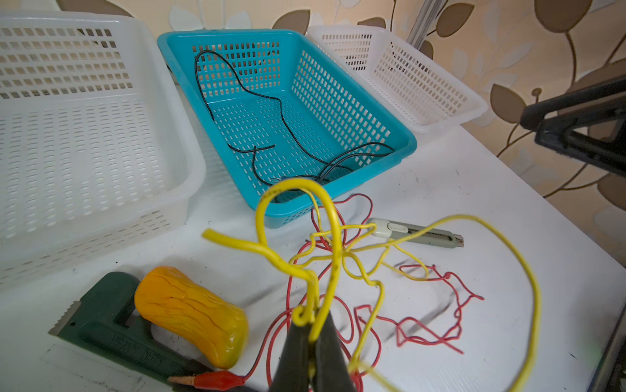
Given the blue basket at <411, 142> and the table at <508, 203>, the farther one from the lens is the table.
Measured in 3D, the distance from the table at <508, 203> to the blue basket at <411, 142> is 30.9 cm.
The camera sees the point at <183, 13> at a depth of 39.5 cm.
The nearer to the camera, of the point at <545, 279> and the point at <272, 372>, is the point at <272, 372>.
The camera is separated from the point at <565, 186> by 50.7 cm.
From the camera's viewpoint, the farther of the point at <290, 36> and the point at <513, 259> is the point at <290, 36>.
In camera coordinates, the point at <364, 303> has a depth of 27.7 cm.
